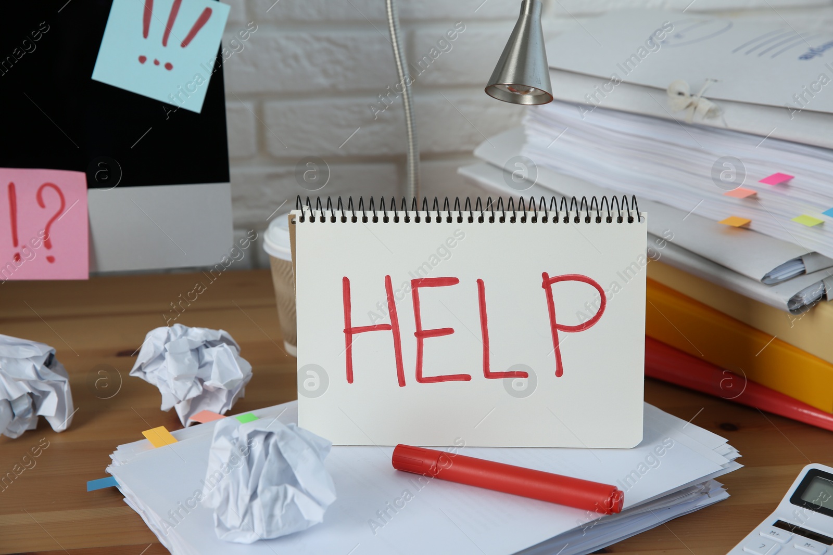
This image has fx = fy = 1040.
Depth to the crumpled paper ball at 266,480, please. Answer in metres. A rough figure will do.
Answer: 0.54 m
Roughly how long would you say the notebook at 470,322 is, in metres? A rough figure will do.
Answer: 0.21 m
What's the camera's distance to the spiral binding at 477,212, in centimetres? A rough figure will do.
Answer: 62 cm
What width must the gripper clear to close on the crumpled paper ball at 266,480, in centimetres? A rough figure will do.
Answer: 6 cm
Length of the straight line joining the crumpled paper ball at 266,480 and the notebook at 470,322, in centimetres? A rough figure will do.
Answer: 16 cm
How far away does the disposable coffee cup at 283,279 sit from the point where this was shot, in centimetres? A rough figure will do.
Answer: 74 cm
